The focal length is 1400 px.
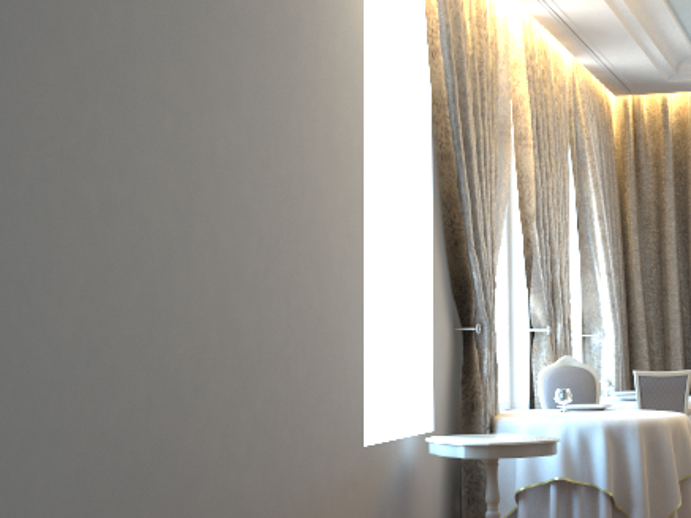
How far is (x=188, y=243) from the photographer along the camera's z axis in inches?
240

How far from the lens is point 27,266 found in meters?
4.95

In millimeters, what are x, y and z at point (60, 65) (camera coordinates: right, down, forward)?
(-1035, -709, 5155)

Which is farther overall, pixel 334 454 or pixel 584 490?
pixel 584 490

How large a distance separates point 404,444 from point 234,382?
8.28 feet

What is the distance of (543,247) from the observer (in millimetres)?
11950

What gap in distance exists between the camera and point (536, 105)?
470 inches

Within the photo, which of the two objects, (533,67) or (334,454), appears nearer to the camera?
(334,454)

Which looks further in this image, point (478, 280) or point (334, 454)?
point (478, 280)

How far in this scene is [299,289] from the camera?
7261 mm

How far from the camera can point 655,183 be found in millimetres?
15478

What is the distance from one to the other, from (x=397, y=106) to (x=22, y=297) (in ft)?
16.6

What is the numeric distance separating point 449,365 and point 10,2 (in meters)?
5.54

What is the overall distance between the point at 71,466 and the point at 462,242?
488cm

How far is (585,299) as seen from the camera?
14.2m

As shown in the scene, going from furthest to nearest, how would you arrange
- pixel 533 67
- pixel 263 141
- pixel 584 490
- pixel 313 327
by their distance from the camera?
pixel 533 67
pixel 584 490
pixel 313 327
pixel 263 141

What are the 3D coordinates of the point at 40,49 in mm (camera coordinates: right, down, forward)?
(-1082, -747, 5026)

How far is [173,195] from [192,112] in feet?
1.34

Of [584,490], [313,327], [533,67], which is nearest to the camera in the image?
[313,327]

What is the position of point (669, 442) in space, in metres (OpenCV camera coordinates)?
(2.19, 1.24, 9.48)

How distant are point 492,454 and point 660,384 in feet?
10.8

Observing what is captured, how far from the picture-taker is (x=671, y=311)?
593 inches

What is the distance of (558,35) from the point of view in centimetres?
1234
